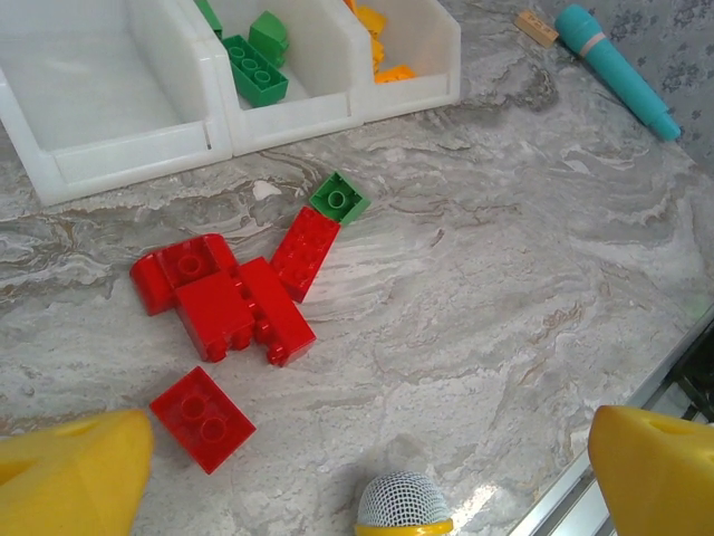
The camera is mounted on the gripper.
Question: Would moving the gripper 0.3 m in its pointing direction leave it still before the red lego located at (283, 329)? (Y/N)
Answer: N

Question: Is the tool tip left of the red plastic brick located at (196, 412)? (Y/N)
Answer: N

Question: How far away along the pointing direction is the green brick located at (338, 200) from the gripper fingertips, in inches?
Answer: Approx. 10.3 in.

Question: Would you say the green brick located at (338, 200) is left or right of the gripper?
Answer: I'm going with left.

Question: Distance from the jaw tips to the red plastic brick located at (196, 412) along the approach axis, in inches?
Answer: 4.2 in in the pointing direction.

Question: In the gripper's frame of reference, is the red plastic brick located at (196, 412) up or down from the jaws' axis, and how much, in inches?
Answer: Move 3.8 in down.

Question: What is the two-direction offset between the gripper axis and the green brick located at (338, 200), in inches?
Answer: Shift 0.9 in left and 1.1 in down.

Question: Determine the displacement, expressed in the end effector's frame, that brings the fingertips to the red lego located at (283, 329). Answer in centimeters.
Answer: It's 4.9 cm left, 7.2 cm down and 14.9 cm forward in the gripper's frame.

